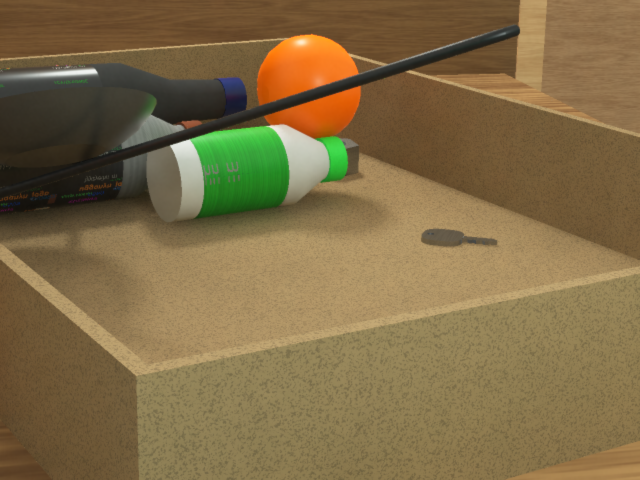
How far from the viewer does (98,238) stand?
806 mm

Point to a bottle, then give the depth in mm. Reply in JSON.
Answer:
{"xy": [240, 171], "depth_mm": 833}

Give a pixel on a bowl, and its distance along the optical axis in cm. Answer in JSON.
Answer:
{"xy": [69, 124], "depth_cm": 71.7}

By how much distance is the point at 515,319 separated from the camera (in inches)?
19.74

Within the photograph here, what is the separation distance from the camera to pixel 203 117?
3.174ft

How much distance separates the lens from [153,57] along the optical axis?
104.4 centimetres

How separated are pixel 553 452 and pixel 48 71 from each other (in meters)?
0.501

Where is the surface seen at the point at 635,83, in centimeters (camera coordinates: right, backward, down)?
(103.3, -436.8, -51.3)

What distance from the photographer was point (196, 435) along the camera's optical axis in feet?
1.446

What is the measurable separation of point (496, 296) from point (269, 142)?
1.217 feet

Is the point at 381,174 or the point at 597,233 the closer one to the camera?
the point at 597,233

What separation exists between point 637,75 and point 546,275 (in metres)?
3.764

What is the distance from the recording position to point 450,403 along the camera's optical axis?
1.626ft

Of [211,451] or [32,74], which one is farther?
[32,74]

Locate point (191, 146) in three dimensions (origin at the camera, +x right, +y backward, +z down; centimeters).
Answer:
(-7.9, -82.4, -5.8)

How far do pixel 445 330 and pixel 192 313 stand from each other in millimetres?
228

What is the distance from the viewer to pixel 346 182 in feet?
3.094

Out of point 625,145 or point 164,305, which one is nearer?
point 164,305

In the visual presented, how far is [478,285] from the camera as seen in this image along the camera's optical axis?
734 millimetres
